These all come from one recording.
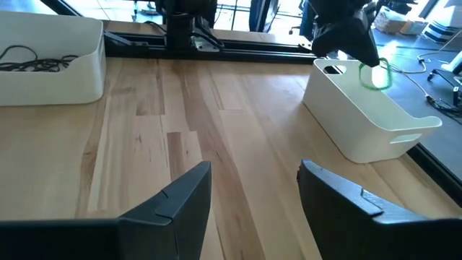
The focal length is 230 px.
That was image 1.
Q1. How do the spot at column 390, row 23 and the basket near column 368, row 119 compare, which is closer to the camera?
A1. basket near column 368, row 119

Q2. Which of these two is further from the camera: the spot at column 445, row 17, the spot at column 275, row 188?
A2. spot at column 445, row 17

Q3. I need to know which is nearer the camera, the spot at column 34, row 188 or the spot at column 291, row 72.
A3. spot at column 34, row 188

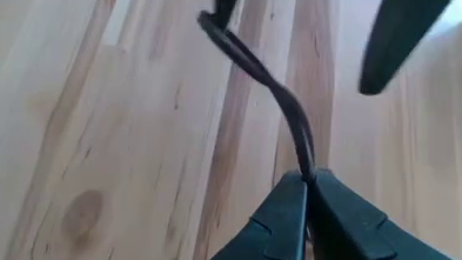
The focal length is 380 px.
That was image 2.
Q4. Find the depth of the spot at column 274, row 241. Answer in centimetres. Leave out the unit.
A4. 6.4

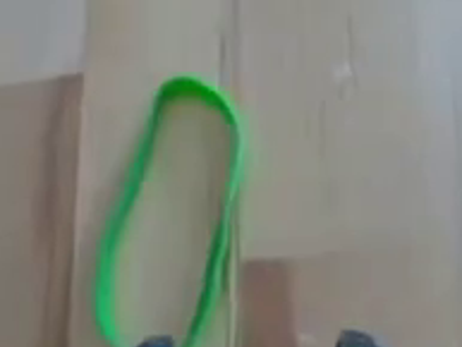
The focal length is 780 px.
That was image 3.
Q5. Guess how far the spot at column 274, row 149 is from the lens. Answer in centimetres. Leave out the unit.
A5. 18.7

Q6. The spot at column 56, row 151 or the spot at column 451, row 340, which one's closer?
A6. spot at column 451, row 340

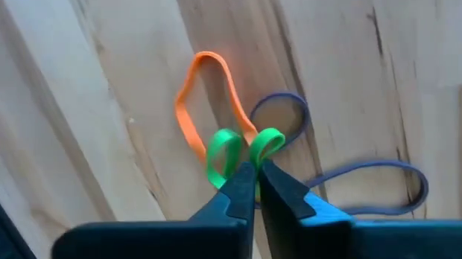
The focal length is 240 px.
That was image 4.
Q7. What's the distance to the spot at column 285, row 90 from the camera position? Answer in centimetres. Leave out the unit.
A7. 10.6

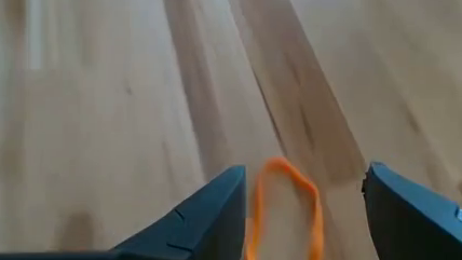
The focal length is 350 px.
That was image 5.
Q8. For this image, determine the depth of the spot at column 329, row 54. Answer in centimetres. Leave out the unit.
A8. 22.6

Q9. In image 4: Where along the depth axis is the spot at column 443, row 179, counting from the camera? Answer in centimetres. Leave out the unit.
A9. 10.3

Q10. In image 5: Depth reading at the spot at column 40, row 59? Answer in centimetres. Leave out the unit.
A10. 22.9

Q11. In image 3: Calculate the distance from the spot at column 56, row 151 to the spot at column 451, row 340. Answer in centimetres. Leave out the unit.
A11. 11.0

